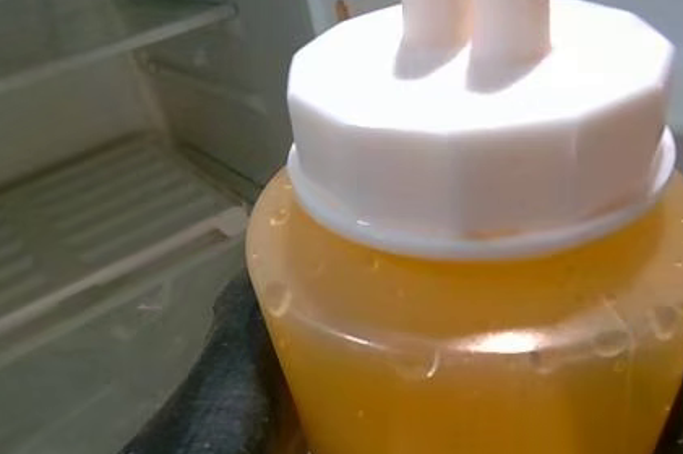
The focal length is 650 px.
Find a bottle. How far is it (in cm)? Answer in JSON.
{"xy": [484, 260], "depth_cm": 5.7}
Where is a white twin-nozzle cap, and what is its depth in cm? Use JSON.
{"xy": [534, 146], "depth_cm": 5.4}
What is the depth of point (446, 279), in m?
0.058
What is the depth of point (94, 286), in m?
0.512
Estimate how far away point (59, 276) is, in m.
0.527
